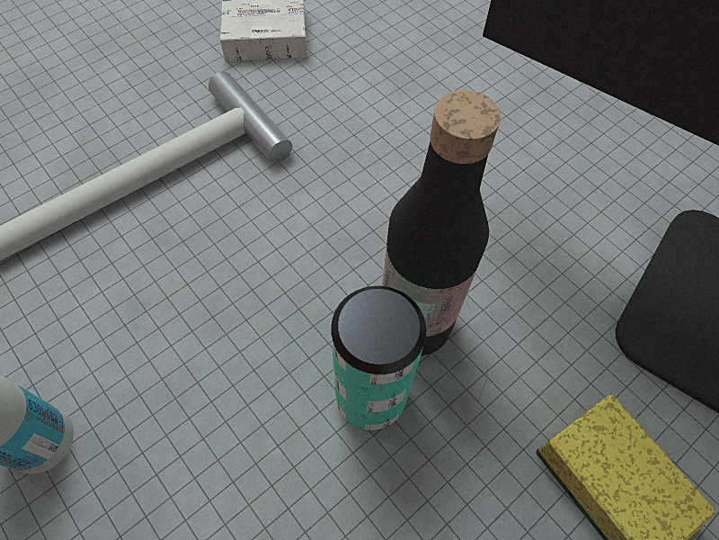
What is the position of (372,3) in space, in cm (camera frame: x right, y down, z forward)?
(1.5, -30.7, 65.1)

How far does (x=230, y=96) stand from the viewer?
541mm

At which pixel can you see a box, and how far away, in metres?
[262, 30], 0.584 metres

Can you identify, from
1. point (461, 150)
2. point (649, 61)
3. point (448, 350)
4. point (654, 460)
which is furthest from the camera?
point (448, 350)

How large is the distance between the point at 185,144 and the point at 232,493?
0.303 m

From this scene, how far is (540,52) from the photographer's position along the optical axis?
1.267ft

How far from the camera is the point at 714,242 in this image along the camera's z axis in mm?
488

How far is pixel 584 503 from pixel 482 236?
7.95 inches

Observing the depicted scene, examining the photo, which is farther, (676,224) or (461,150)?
(676,224)

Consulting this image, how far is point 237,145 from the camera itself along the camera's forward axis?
54.5cm

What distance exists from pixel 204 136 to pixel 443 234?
0.991 feet

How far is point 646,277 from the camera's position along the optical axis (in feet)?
1.542

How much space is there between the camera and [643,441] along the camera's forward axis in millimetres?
379

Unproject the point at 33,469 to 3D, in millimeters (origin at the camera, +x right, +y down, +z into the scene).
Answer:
(-223, 136, 387)

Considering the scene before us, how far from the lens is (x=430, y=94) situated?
1.910ft

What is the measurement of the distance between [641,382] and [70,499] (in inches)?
16.73

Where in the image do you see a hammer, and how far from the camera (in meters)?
(152, 166), 0.503 meters

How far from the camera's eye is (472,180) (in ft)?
0.911

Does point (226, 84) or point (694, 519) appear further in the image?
point (226, 84)
